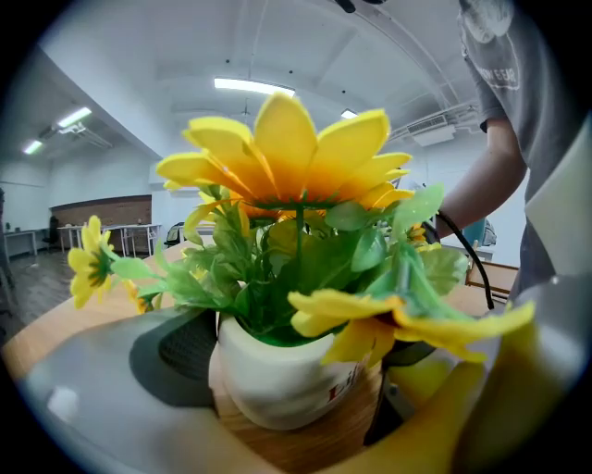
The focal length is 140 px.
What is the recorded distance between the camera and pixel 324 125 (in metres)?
2.89

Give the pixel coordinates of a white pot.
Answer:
(267, 379)

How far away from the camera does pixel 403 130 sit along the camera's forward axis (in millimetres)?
2381

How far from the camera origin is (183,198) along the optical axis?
8.381 ft

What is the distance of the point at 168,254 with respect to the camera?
0.39m

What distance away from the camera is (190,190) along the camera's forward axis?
258.1 cm

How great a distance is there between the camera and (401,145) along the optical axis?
3.00 meters

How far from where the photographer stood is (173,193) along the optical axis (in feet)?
7.98
